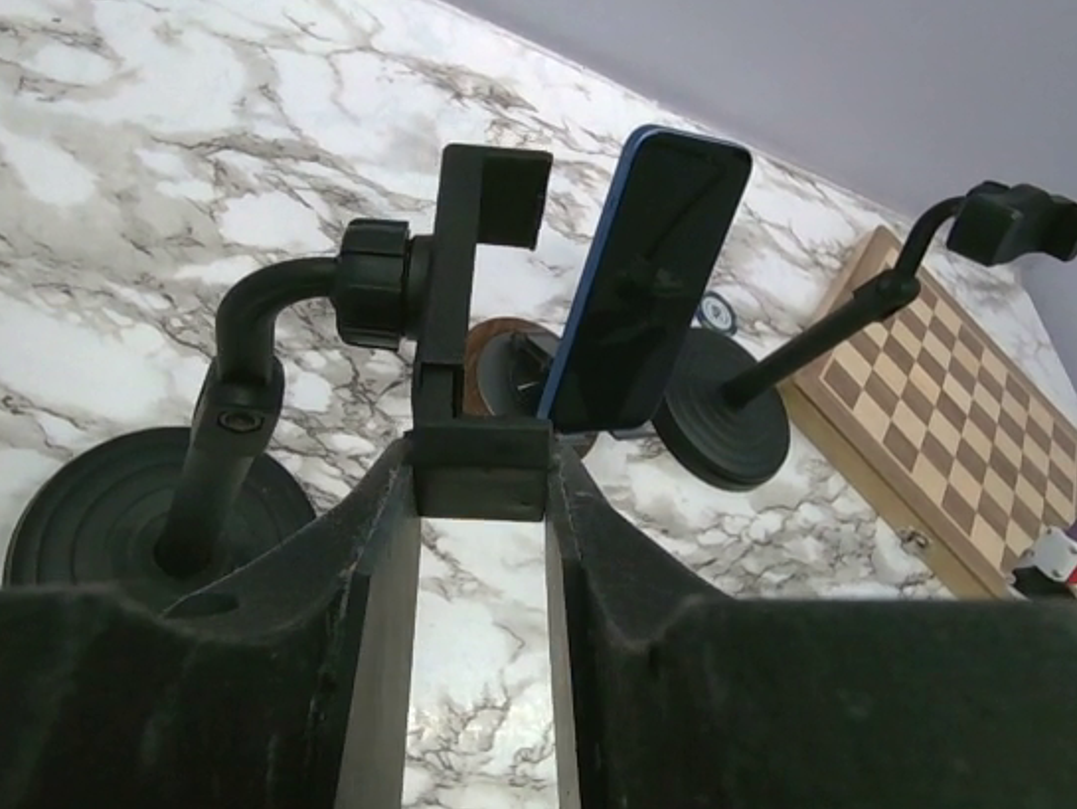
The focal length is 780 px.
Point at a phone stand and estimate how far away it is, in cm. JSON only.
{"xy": [720, 424], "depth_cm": 47.7}
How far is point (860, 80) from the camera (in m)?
0.67
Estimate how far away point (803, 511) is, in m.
0.50
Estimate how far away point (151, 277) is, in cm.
35.4
